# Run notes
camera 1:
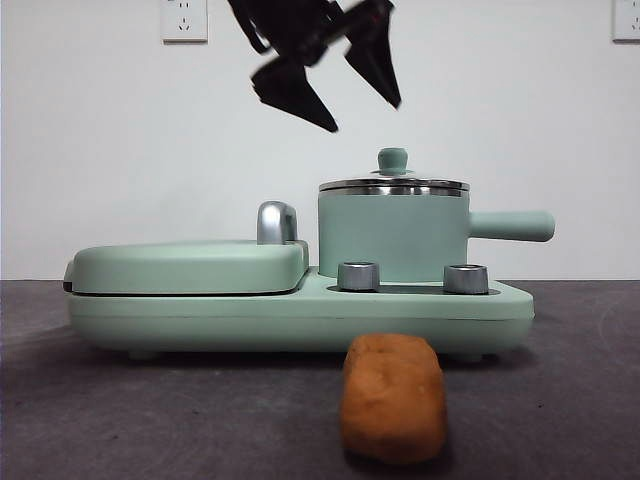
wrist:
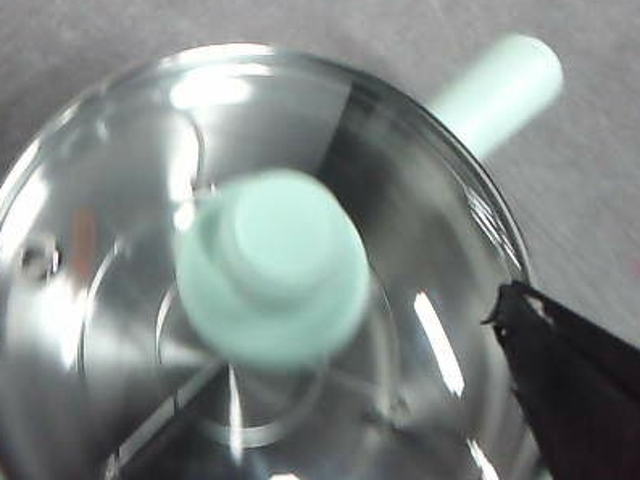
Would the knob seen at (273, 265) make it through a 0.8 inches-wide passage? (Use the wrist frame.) No.
